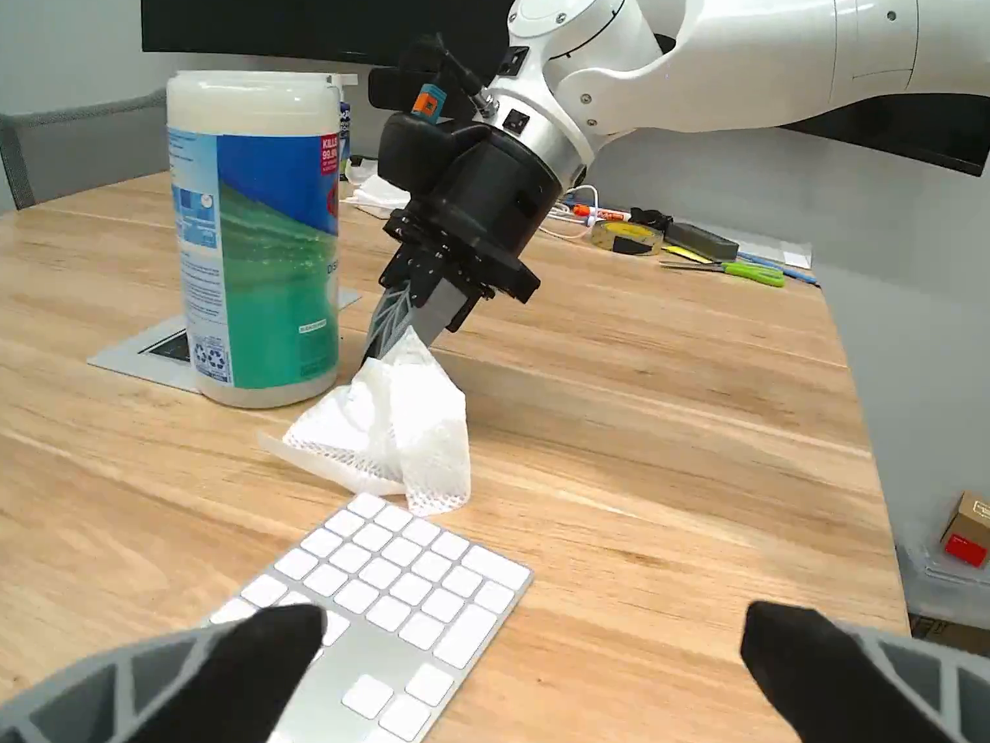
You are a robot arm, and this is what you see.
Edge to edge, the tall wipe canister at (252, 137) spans 10.0 cm.
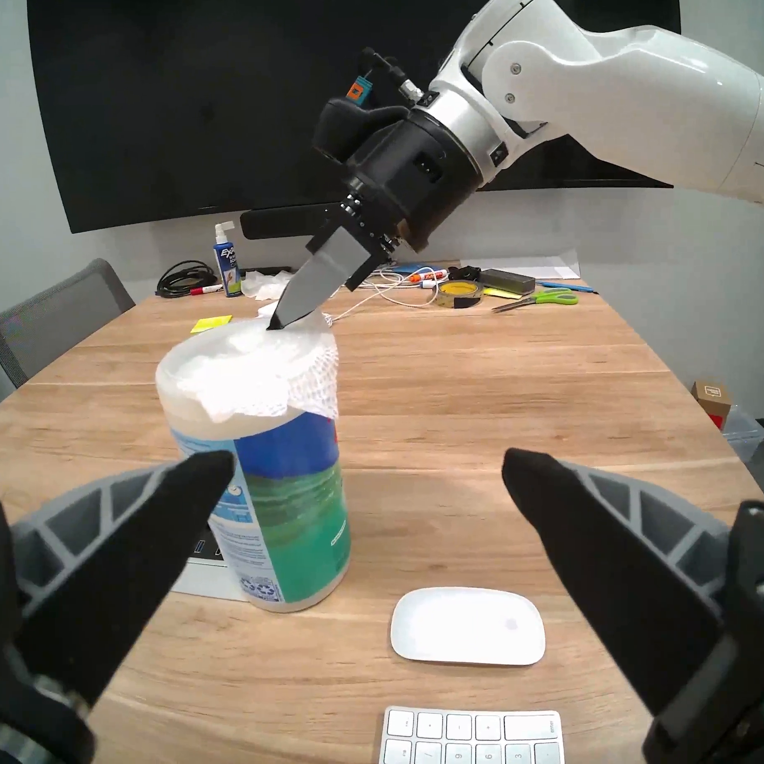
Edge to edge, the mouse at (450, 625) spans 5.4 cm.
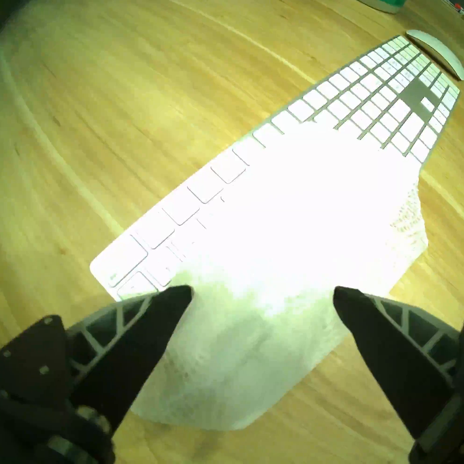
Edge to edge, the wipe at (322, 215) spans 10.0 cm.
